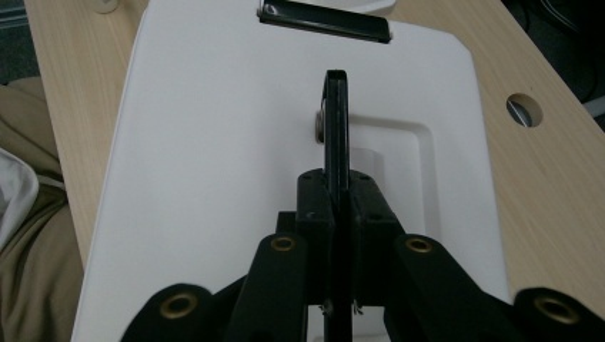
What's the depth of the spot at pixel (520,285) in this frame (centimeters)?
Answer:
31.4
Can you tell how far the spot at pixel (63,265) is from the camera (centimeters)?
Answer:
33.5
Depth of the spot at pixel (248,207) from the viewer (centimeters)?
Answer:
10.8
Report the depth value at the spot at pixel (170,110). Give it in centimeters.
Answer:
11.7
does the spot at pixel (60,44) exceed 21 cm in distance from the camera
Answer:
Yes.
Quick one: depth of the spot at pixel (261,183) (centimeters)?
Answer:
11.4
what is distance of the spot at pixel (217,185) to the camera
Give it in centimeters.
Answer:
10.9
